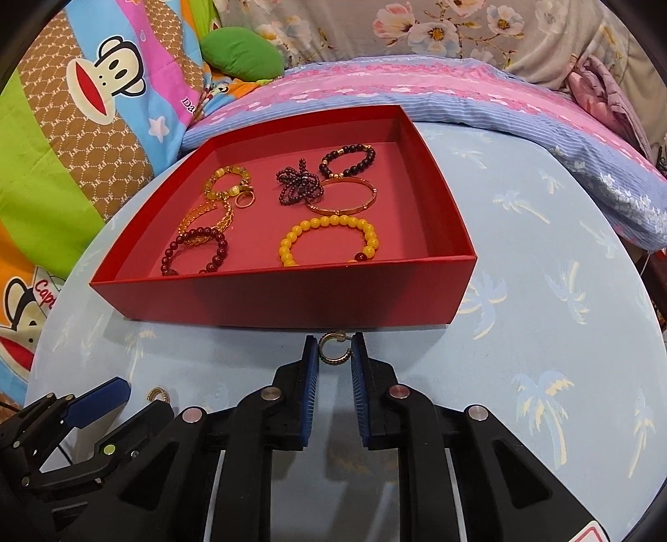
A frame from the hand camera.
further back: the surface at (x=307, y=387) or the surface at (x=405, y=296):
surface at (x=405, y=296)
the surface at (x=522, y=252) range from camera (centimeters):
14.5
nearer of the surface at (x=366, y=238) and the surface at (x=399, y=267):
surface at (x=399, y=267)
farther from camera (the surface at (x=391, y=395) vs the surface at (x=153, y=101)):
surface at (x=153, y=101)
